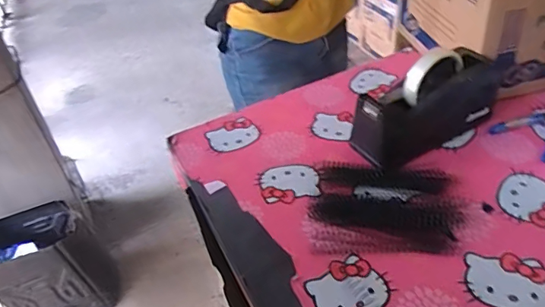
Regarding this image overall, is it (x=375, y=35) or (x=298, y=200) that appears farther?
(x=375, y=35)

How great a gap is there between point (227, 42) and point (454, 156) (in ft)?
1.63

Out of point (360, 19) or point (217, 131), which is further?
point (360, 19)

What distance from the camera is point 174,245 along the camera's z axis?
1.73 meters

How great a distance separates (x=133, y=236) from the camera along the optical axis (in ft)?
5.75

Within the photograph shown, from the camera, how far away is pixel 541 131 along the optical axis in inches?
26.19

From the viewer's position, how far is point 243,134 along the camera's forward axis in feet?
2.38

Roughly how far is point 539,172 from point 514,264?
163mm

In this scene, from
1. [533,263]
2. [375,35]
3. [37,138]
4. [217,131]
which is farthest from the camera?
[375,35]

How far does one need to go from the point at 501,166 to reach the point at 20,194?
1.32 m

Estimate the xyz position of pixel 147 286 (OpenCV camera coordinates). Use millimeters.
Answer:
(-429, 456, 1608)

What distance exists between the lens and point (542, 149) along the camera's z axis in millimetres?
640

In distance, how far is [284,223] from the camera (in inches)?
22.69

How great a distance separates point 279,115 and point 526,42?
14.54 inches

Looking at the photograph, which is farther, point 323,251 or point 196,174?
point 196,174

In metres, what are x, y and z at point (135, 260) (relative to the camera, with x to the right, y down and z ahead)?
(-0.494, 0.385, 1.685)

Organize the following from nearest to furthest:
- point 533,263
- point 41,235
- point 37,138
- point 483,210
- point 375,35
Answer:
point 533,263
point 483,210
point 37,138
point 41,235
point 375,35

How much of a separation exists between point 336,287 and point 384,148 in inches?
8.43

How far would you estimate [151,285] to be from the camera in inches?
63.39

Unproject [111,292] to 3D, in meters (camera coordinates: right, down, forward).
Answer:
(-0.496, 0.427, 1.435)

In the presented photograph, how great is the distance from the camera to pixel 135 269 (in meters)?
1.66

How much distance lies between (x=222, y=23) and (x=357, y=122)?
1.580 feet

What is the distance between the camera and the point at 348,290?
1.636ft
